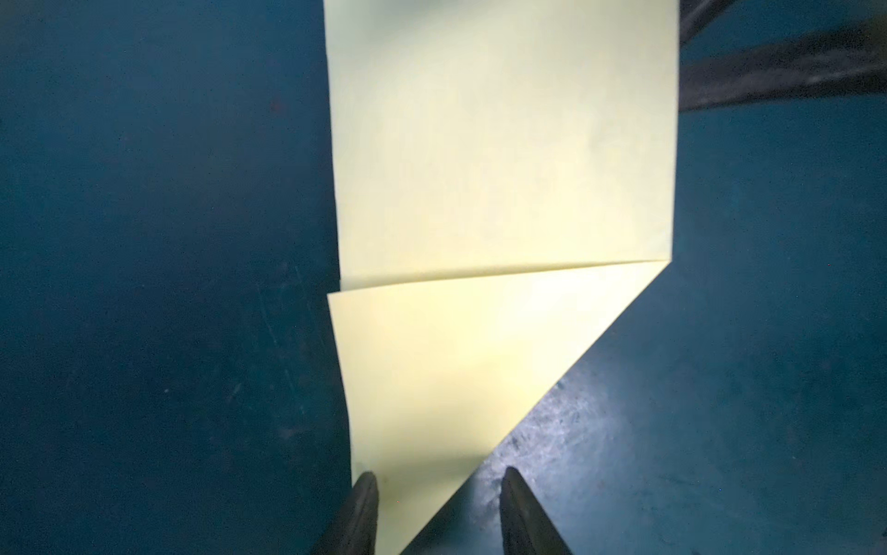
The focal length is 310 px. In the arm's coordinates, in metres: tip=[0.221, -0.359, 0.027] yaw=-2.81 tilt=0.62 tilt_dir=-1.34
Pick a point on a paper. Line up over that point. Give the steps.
Paper: at (504, 168)
Where the gripper would land: (435, 452)
Offset right in the picture: about 0.023 m
Offset up in the picture: about 0.089 m
Picture right, in the arm's axes = (cos(yaw), sin(yaw)) = (cos(-2.81), sin(-2.81)) = (-0.946, -0.326)
Picture up, in the arm's axes = (-sin(yaw), cos(yaw)) = (0.326, -0.946)
Move = offset right * picture right + offset up * picture up = 0.023 * (-0.946, -0.326) + 0.089 * (0.326, -0.946) = (0.007, -0.092) m
Target = tip + move = (0.221, -0.359) + (0.007, -0.092) = (0.228, -0.451) m
Length of the move = sqrt(0.007^2 + (-0.092)^2) = 0.092 m
Lined up to begin with (within 0.02 m)? 0.092 >= 0.02, so no
